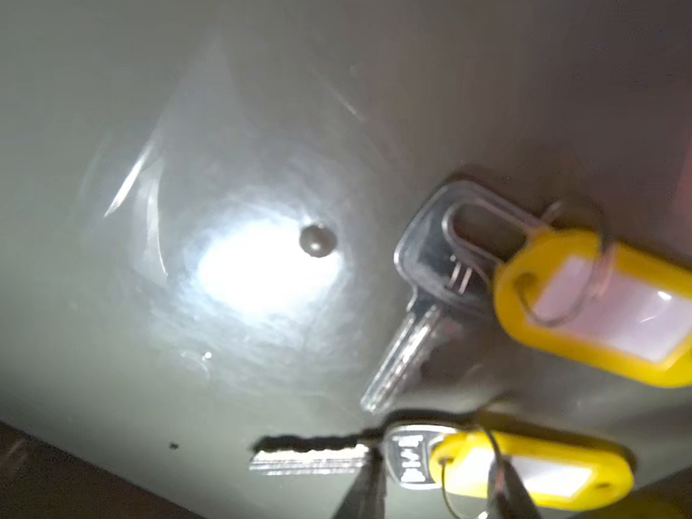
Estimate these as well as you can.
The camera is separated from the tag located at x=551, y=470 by 87 mm.
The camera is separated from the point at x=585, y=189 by 54 mm.
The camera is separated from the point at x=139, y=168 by 69 mm.
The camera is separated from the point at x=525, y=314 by 64 mm.
